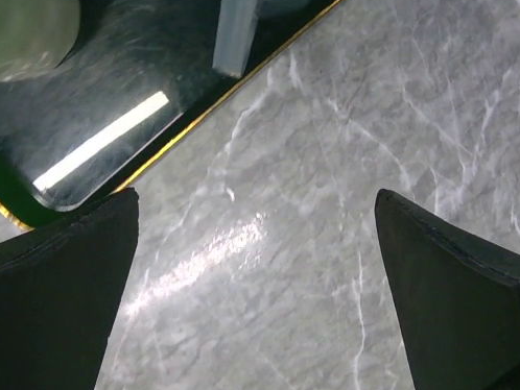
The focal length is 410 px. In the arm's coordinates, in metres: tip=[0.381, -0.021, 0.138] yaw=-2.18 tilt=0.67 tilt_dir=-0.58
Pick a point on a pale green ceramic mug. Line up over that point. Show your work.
Pale green ceramic mug: pixel (4, 7)
Going straight down, the gripper lands at: (269, 138)
Gap right in the picture ≈ -0.116 m
Gap up in the picture ≈ 0.074 m
Picture right, in the arm's axes = (cos(yaw), sin(yaw)) = (cos(-2.18), sin(-2.18)) = (-0.572, -0.820)
Picture up, in the arm's axes = (-sin(yaw), cos(yaw)) = (0.820, -0.572)
Move = gap right × picture right + gap up × picture up = -0.116 × (-0.572, -0.820) + 0.074 × (0.820, -0.572) = (0.127, 0.053) m
Goal = tip + move = (0.381, -0.021) + (0.127, 0.053) = (0.508, 0.032) m
Length of the move = √(0.127² + 0.053²) = 0.138 m
Lined up already (within 0.02 m)? 0.138 ≥ 0.02, so no
